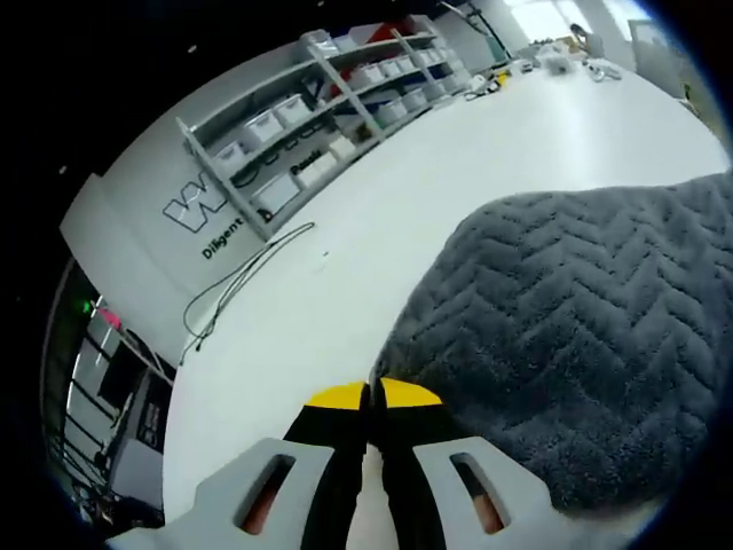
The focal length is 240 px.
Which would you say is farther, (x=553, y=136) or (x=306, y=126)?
(x=306, y=126)

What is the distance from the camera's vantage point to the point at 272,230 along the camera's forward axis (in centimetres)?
186.7

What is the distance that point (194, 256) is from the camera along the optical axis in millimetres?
1979

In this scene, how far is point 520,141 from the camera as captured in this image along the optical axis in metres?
0.265

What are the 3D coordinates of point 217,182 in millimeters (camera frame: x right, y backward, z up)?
(-1571, -2011, 927)

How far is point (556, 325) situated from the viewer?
0.070 meters

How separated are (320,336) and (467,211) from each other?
188mm

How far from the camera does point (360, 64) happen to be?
2464mm

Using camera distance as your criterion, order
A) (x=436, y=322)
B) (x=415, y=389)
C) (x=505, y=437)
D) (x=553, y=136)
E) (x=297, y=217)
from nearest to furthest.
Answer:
(x=505, y=437)
(x=415, y=389)
(x=436, y=322)
(x=553, y=136)
(x=297, y=217)

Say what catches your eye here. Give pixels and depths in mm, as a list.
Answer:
- grey towel [574,332]: 63 mm
- white table [378,218]: 344 mm

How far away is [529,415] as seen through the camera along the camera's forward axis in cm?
6.1

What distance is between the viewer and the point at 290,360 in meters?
0.219

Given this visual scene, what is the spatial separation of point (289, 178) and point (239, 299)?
1.902 meters

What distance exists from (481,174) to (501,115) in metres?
0.321

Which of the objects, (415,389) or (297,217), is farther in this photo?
(297,217)

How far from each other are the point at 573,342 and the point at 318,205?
0.725 meters

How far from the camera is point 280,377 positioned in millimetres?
208

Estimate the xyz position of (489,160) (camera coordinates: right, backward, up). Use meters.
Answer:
(0.160, -0.274, 0.151)
